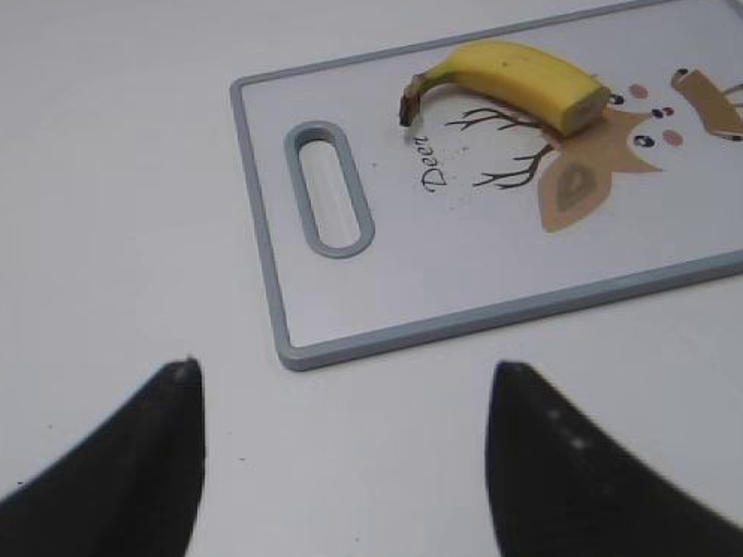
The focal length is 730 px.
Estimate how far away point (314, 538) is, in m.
0.321
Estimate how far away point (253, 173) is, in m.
0.456
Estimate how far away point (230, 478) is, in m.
0.339
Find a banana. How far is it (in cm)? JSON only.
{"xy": [518, 75], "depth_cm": 45.3}
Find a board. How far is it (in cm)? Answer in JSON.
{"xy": [458, 244], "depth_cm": 40.9}
